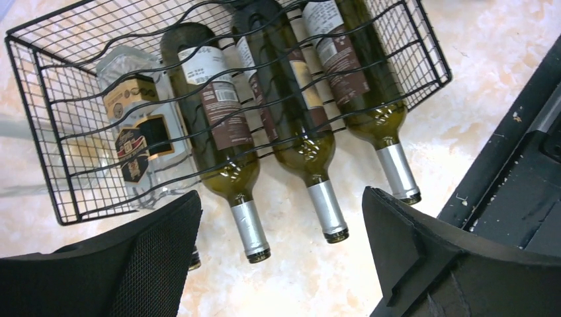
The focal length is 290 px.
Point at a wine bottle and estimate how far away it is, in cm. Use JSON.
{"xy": [291, 118], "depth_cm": 31.4}
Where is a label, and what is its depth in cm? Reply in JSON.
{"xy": [135, 90], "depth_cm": 33.2}
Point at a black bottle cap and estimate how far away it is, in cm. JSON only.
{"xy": [333, 238], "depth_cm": 31.5}
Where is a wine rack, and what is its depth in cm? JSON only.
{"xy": [86, 26], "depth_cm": 43.2}
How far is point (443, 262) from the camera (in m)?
0.076
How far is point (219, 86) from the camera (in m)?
0.327
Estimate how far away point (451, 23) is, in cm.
37.9
